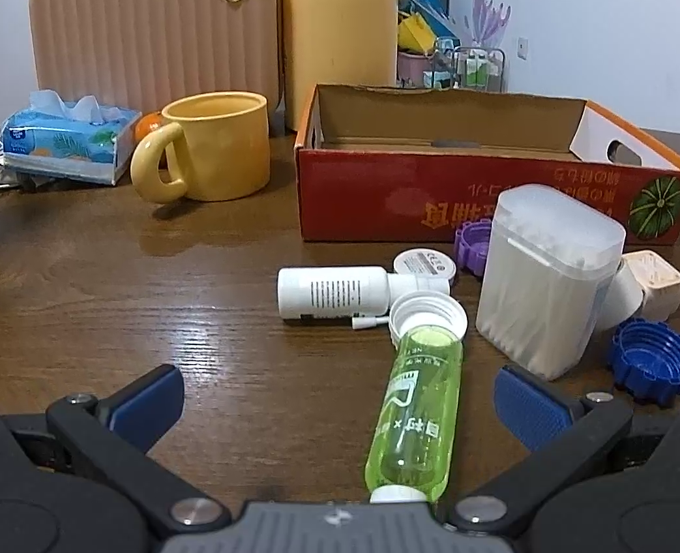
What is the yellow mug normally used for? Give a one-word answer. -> Drinking
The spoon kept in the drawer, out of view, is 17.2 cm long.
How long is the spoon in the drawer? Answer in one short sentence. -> The spoon in the drawer is 17.2 cm long.
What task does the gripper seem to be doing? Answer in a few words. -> Reaching for a green bottle
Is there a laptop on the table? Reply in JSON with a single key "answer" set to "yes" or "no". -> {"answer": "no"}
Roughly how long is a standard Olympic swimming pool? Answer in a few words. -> 50 metres long
Please tell me the depth of the white bottle seen at (330, 294) as seen from the camera. I need it in m. Just the number. -> 0.261
How far from the spot seen at (154, 23) is the spot seen at (95, 310), in m? Just the number. -> 0.349
